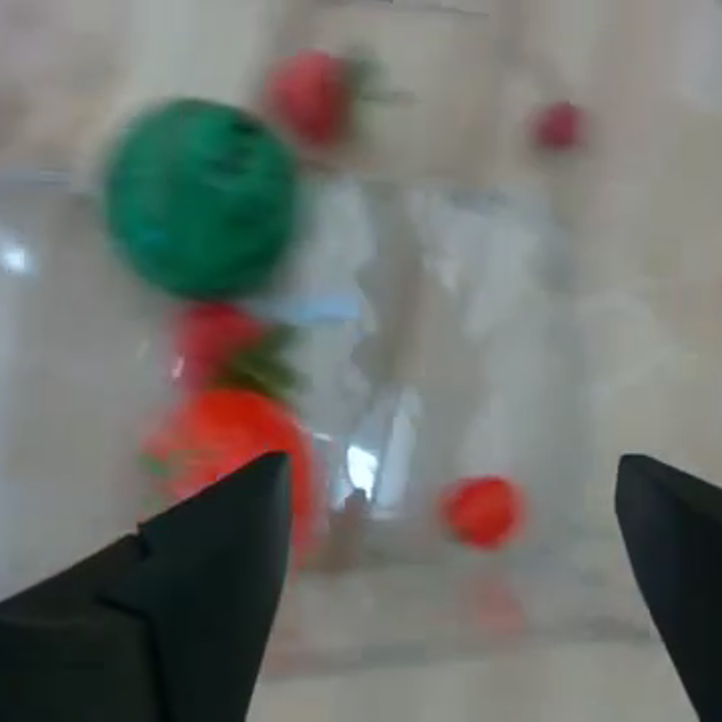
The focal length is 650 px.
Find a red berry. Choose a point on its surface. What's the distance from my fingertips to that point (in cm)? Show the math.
Where the fingertips would meet: at (458, 480), depth ≈ 11.0 cm
Red berry: at (309, 99), depth ≈ 23.6 cm
Ahead = object depth − fingertip depth = 23.6 − 11.0 = 12.6 cm
Right of the fingertips ≈ -4.2 cm
Down from the fingertips ≈ -11.7 cm
Distance = √(ahead² + right² + down²) = √(12.6² + (-4.2)² + (-11.7)²) = 17.7 cm
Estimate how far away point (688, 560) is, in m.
0.085
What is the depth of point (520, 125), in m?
0.279
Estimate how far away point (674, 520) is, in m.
0.088
